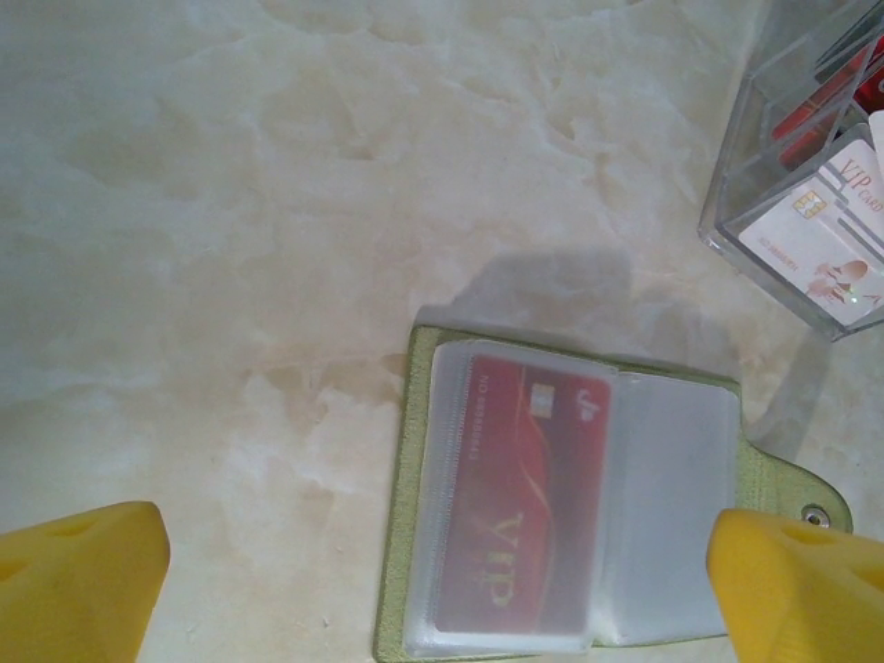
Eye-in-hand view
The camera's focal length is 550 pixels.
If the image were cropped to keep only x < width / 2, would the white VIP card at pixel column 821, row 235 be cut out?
yes
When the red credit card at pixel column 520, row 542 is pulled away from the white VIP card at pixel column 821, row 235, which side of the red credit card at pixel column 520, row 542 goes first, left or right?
left
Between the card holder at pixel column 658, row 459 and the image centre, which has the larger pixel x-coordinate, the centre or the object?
the object
